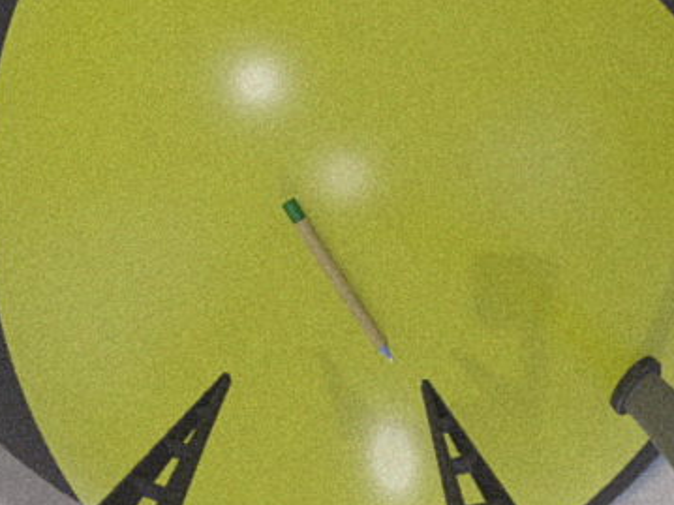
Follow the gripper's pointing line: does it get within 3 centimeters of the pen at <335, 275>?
yep

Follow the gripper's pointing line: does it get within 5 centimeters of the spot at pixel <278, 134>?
nope

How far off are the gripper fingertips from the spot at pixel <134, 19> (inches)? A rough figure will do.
approx. 11 inches

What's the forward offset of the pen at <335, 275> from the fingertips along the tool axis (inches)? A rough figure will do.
approx. 4 inches

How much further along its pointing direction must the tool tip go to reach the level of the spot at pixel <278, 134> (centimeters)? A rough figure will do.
approx. 10 centimeters

